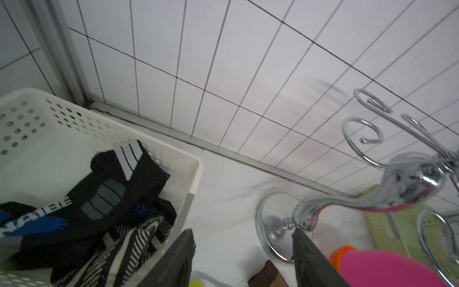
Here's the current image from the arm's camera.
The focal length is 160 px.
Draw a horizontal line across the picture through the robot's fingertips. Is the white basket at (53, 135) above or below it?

Above

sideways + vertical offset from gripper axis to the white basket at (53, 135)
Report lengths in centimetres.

33.7 centimetres to the left / 3.2 centimetres down

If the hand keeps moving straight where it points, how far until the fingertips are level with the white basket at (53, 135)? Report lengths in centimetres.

About 20.9 centimetres

